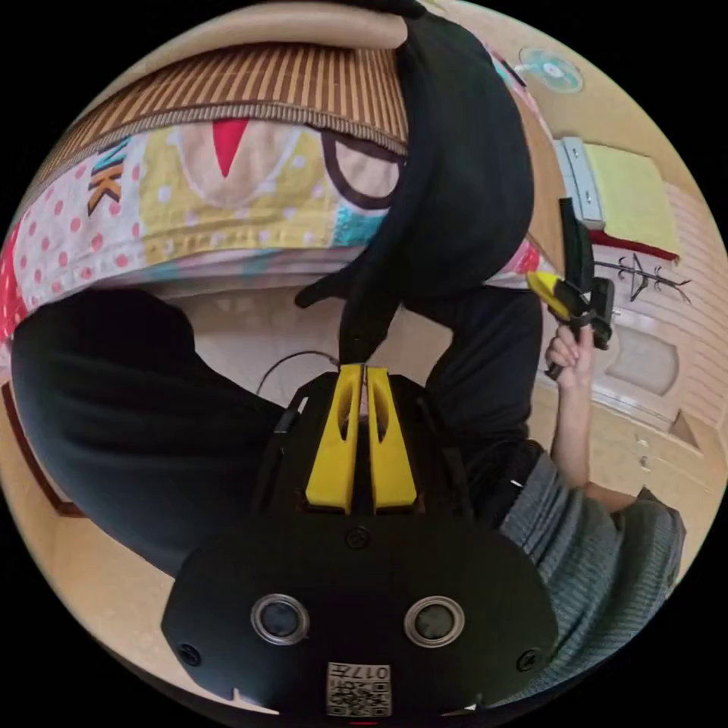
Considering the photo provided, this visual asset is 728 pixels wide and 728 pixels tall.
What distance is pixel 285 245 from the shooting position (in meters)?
0.125

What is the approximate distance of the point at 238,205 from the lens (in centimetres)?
8.9

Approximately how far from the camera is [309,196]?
0.107m

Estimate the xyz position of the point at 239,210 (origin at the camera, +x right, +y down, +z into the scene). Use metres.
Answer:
(-0.075, -0.095, 0.092)

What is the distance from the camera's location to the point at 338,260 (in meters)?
0.172

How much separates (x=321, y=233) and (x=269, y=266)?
0.175 feet

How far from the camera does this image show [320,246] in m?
0.134

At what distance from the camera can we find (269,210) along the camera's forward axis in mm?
103

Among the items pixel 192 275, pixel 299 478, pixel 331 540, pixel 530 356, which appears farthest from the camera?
pixel 530 356

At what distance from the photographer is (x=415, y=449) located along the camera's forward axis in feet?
0.251

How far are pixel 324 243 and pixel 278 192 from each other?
0.048 m

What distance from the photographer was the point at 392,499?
61mm

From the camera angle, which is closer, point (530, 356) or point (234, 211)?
point (234, 211)

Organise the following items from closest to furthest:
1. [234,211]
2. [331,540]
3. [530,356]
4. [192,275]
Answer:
[331,540], [234,211], [192,275], [530,356]

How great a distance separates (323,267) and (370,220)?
0.214 feet

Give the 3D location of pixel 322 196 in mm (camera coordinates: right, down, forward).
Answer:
(-29, -114, 111)

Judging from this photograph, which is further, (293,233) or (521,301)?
(521,301)

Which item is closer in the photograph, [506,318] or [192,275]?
[192,275]

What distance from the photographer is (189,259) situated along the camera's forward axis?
100mm

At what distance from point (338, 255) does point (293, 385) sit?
27.79 inches

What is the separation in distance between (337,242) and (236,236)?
0.232 feet

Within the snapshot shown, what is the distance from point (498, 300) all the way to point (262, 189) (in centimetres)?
48.4

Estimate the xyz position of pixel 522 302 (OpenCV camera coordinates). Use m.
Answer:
(0.357, -0.159, 0.399)
